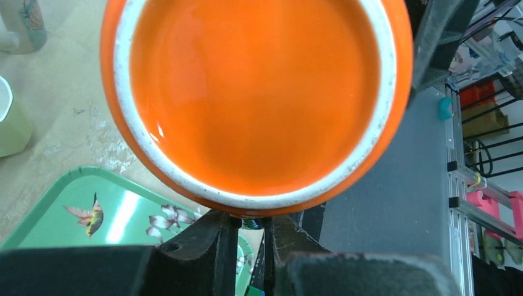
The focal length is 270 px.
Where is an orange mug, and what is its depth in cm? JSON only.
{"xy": [256, 86], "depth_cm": 7.9}
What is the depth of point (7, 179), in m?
0.336
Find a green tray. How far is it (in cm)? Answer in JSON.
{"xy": [91, 197], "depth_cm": 36.7}
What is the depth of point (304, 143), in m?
0.084
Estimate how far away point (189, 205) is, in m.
0.426
